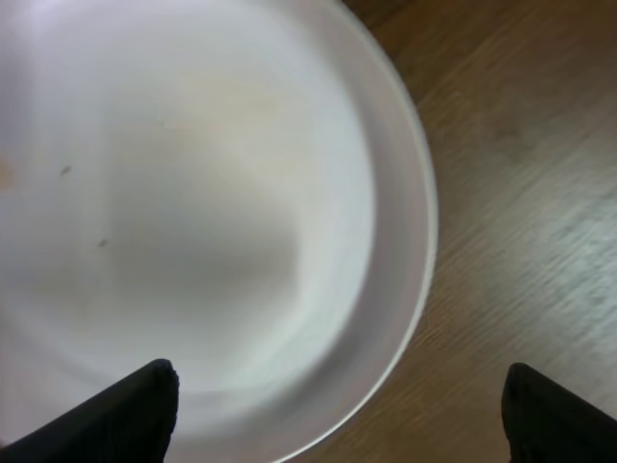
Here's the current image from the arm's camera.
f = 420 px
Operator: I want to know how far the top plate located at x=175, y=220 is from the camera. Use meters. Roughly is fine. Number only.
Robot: 0.17
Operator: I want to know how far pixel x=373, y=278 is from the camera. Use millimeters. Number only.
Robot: 163
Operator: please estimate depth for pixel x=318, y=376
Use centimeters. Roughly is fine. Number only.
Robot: 17
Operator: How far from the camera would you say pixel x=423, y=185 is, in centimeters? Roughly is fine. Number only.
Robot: 15
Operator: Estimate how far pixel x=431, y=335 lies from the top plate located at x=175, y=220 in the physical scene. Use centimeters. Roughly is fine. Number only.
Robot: 11
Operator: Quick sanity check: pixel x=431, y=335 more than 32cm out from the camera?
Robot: no
